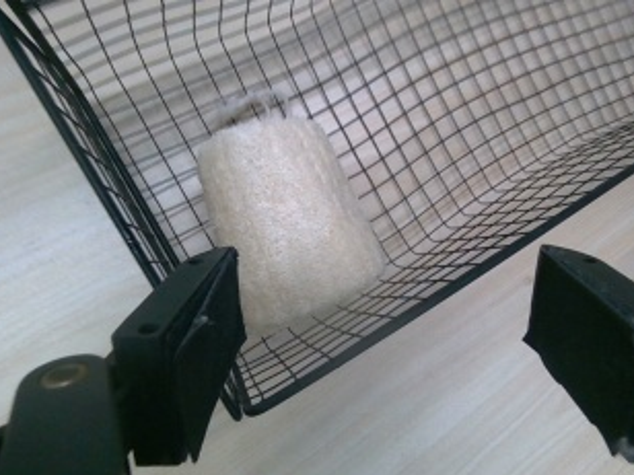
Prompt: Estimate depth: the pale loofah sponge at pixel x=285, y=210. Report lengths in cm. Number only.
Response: 16.6

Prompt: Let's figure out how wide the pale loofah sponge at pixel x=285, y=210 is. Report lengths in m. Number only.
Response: 0.055

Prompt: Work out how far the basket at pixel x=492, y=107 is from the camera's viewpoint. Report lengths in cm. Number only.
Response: 27.2

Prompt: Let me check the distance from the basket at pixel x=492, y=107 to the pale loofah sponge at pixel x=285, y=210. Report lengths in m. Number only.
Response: 0.170

